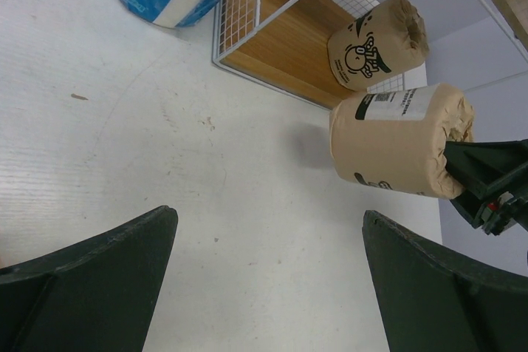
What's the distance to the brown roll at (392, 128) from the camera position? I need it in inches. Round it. 12 inches
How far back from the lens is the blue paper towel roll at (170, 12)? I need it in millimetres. 306 millimetres
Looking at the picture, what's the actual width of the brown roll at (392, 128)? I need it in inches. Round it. 4 inches
